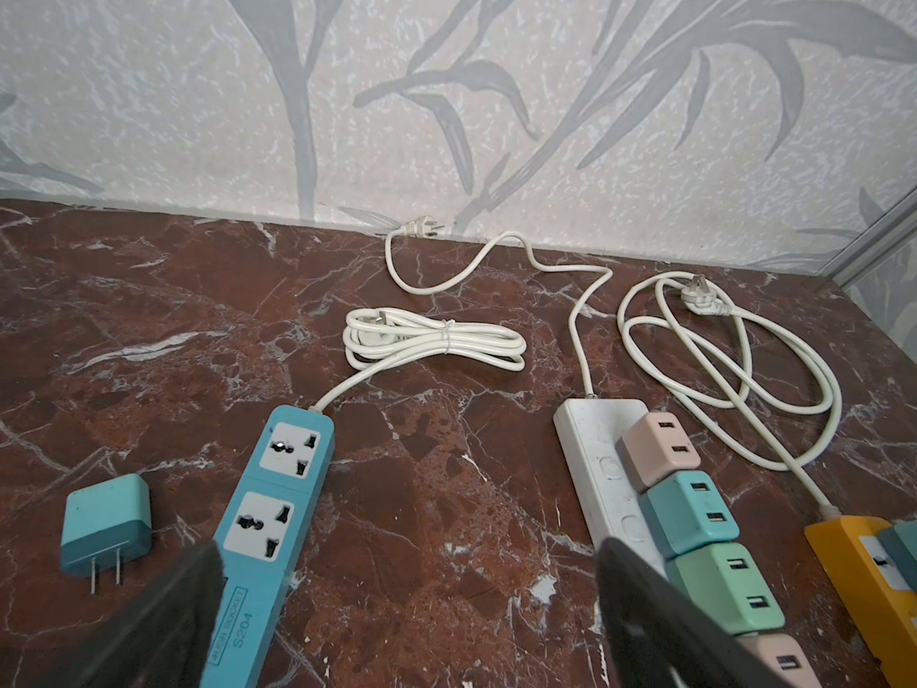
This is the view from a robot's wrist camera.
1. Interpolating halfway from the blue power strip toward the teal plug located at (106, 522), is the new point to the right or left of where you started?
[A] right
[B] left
[B]
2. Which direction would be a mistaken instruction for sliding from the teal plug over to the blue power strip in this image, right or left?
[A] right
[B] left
[B]
